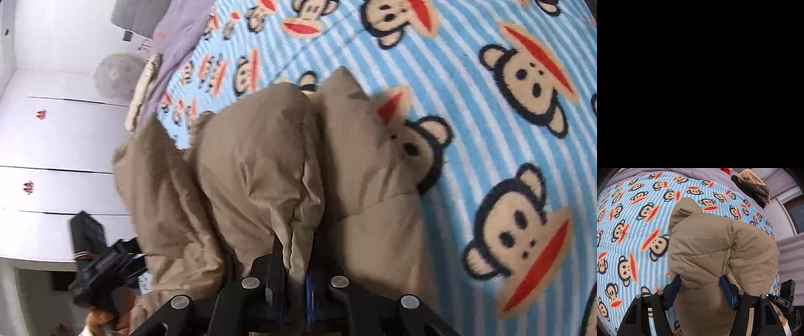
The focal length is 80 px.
Of point (684, 196) and the blue striped monkey-print blanket near (635, 235), which lies nearer to the camera?
=> blue striped monkey-print blanket near (635, 235)
Can you tell if point (663, 283) is closer to the camera than point (679, 259)? Return a boolean.
=> false
What depth does the camera see point (698, 201) at? Measure in mm. Digits only.
=> 255
What's the camera depth reading for point (707, 198)? Measure in mm. Digits only.
=> 276
